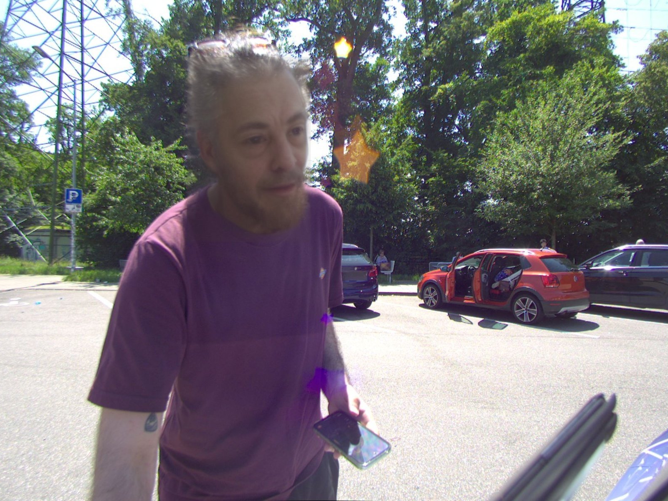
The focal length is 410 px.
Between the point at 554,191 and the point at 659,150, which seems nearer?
the point at 554,191

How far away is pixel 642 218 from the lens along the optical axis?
1975cm

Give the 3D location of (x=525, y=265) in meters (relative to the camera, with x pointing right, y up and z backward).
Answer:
(4.35, -0.31, -8.51)

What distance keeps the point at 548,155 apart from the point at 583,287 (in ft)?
28.4

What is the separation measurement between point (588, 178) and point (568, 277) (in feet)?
30.2

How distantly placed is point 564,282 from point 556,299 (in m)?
0.41

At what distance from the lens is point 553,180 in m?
15.9

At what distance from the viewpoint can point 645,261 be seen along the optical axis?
9.04 metres

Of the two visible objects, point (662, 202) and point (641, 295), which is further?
point (662, 202)

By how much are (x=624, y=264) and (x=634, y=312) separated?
1523 mm

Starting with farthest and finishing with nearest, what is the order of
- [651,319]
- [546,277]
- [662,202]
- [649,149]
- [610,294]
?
[649,149] → [662,202] → [610,294] → [651,319] → [546,277]

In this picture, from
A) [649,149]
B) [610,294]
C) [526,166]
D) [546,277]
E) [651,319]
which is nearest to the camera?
[546,277]

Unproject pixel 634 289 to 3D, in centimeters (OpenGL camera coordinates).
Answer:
(709, -82, -906)

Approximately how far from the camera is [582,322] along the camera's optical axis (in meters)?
8.17

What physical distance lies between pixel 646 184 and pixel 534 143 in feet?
22.9

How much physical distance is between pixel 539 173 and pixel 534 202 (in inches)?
69.0

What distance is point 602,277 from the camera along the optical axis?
31.3ft

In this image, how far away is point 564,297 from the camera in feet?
25.9

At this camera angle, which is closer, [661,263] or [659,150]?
[661,263]

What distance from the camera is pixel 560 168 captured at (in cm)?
1783

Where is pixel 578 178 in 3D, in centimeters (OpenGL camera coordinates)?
(1006, 266, -1560)

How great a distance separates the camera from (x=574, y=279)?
8021 millimetres

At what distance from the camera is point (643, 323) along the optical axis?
8.13 metres
